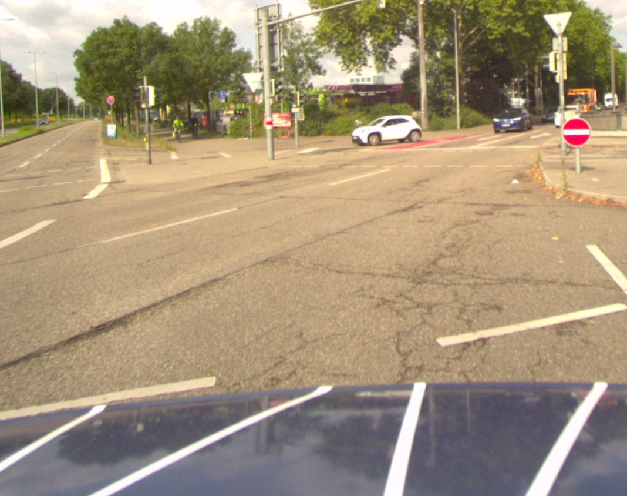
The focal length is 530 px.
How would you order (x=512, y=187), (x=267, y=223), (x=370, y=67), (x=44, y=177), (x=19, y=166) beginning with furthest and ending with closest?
(x=370, y=67) → (x=19, y=166) → (x=44, y=177) → (x=512, y=187) → (x=267, y=223)

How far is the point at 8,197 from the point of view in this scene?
15.6 meters

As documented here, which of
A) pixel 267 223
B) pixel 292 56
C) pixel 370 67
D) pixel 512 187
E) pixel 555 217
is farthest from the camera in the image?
pixel 370 67

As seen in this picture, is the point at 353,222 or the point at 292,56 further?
the point at 292,56

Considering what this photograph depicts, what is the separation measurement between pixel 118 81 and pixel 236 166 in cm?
2877

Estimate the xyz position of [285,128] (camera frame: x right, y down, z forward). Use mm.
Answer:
(-1849, -8290, 38171)

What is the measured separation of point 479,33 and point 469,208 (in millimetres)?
32748

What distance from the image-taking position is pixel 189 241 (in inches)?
343

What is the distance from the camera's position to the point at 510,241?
7376 mm

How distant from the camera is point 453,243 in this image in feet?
25.0

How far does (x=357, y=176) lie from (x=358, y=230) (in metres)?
7.04

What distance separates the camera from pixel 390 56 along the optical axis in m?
35.5

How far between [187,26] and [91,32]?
28.4 ft

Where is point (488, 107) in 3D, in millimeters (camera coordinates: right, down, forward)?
(14640, -11309, 41882)

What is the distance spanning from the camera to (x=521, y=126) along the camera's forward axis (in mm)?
32113

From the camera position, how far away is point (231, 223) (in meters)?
9.84

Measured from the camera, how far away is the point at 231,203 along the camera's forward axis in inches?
472

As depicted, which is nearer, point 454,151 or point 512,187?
point 512,187

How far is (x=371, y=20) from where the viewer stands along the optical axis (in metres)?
32.5

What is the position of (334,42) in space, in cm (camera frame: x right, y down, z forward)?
(157, -1571, 3994)

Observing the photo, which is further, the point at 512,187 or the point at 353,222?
the point at 512,187

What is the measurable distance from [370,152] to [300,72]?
13.6 meters

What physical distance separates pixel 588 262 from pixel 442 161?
453 inches
